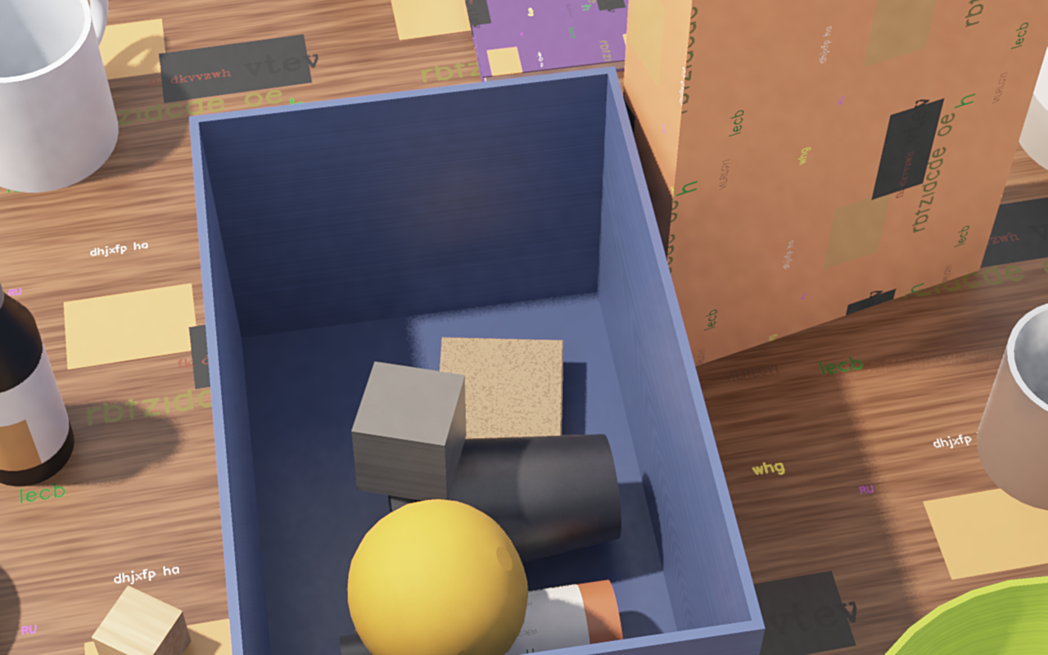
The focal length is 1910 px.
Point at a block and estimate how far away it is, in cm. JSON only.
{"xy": [409, 432], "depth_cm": 83.9}
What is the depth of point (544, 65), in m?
1.125
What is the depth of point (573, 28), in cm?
114.3
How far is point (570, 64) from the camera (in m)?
1.125
